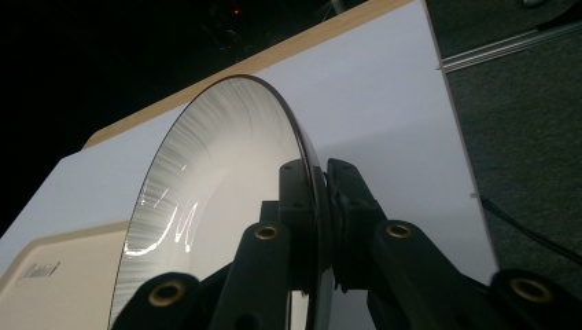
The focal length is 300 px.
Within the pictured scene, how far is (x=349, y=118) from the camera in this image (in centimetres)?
26.9

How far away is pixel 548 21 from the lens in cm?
105.0

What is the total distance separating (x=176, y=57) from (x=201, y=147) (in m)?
1.52

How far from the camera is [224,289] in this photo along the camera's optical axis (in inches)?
2.11

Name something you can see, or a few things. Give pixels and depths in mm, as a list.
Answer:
- plate [213,200]: 200 mm

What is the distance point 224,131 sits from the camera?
0.19 metres

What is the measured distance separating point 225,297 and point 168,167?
173mm

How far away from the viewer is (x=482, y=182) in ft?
2.80

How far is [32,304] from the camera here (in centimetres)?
36.4

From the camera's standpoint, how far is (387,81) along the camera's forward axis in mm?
272

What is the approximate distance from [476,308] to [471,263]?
0.13m

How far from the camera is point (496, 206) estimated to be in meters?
0.80

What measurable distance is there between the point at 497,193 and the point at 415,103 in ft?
2.48

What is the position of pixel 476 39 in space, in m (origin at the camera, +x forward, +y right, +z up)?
(1.171, 0.737, 0.496)

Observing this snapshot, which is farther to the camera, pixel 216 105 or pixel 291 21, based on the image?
pixel 291 21

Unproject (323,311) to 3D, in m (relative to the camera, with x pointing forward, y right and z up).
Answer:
(0.074, 0.008, -0.037)

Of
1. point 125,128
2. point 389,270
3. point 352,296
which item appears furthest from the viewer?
point 125,128

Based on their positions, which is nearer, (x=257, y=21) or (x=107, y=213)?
(x=107, y=213)
